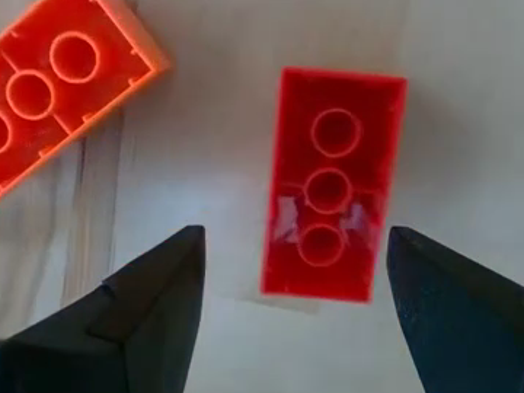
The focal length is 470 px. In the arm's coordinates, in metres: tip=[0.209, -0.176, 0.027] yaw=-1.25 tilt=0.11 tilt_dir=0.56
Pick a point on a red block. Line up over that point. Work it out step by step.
Red block: at (329, 182)
Going straight down, the gripper lands at: (300, 222)
Error right in the picture ≈ 0.008 m
Error up in the picture ≈ 0.010 m
Picture right, in the arm's axes = (cos(yaw), sin(yaw)) = (cos(-1.25), sin(-1.25)) = (0.315, -0.949)
Picture up, in the arm's axes = (-sin(yaw), cos(yaw)) = (0.949, 0.315)
Move = error right · picture right + error up · picture up = 0.008 · (0.315, -0.949) + 0.010 · (0.949, 0.315) = (0.012, -0.004) m
Target = tip + move = (0.209, -0.176) + (0.012, -0.004) = (0.221, -0.180) m
Distance to move = √(0.012² + (-0.004)²) = 0.013 m
Lined up before moving (within 0.02 m)? 0.013 < 0.02, so yes
